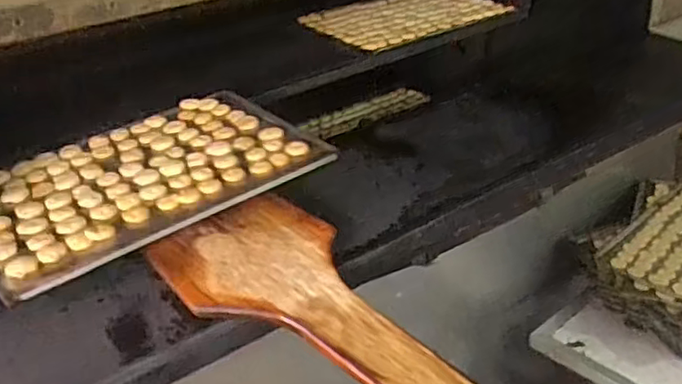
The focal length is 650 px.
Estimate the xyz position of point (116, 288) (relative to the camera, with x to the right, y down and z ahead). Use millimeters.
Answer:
(-253, 109, 733)

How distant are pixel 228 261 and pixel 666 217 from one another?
1.12m

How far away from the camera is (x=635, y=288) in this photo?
1.26m

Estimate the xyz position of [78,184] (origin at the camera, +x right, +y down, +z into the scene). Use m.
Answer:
(-0.367, -0.011, 0.908)

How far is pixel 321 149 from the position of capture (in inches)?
36.96

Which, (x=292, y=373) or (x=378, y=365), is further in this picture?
(x=292, y=373)

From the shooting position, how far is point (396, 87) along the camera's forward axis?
75.13 inches

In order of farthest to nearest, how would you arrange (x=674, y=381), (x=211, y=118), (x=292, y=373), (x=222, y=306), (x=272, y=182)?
(x=292, y=373), (x=674, y=381), (x=211, y=118), (x=272, y=182), (x=222, y=306)

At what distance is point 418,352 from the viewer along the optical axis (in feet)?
2.03

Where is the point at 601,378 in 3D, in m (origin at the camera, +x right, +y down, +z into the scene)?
(0.520, 0.372, 1.291)

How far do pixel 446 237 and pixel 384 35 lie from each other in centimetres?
68.4

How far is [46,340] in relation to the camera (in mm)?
670

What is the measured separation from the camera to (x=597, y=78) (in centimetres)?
158.2

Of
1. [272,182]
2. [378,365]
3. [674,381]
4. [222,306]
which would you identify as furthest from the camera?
[674,381]

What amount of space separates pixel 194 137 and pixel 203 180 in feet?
0.48

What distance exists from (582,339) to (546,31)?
0.75 m

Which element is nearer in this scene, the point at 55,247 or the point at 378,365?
the point at 378,365

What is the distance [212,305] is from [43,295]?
0.19 m

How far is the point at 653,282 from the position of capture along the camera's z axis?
1.26 metres

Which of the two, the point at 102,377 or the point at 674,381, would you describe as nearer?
the point at 102,377

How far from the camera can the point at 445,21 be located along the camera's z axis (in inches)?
59.65

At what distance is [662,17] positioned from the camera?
1440 mm

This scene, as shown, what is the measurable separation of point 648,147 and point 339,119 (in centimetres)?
80.7
